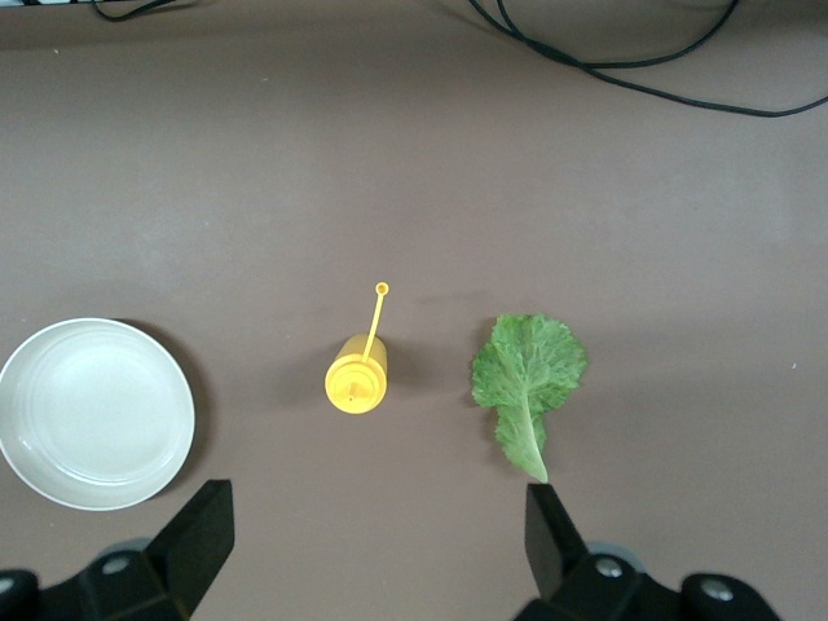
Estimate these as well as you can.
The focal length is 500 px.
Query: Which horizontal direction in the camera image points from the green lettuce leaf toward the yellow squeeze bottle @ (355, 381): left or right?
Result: left
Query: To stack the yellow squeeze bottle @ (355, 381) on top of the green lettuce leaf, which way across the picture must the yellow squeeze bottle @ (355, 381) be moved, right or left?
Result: right
